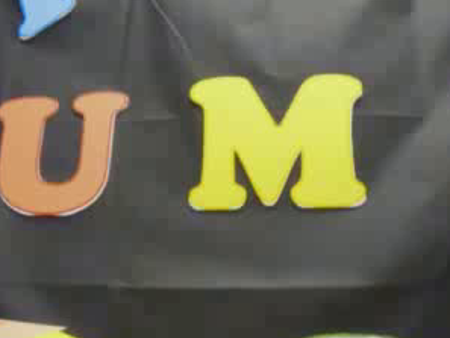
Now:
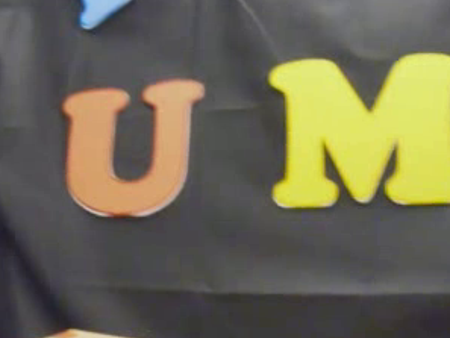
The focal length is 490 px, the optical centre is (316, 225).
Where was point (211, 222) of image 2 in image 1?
[128, 222]
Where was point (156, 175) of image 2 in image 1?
[80, 178]
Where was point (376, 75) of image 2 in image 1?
[285, 92]
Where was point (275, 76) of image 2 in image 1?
[194, 91]
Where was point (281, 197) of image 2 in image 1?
[194, 200]
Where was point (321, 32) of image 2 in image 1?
[239, 52]
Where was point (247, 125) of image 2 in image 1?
[167, 134]
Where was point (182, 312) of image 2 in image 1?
[98, 305]
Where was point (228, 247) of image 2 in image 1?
[143, 245]
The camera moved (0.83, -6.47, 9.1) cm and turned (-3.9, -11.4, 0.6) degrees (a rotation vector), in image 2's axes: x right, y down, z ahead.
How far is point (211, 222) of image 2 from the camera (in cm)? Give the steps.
Same point in image 1: (128, 222)
Lens distortion: too large to triangulate
Depth by eye ≈ 92.0 cm
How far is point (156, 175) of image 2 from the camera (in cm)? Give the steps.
Same point in image 1: (80, 178)
Lens distortion: too large to triangulate
Depth by eye ≈ 94.0 cm
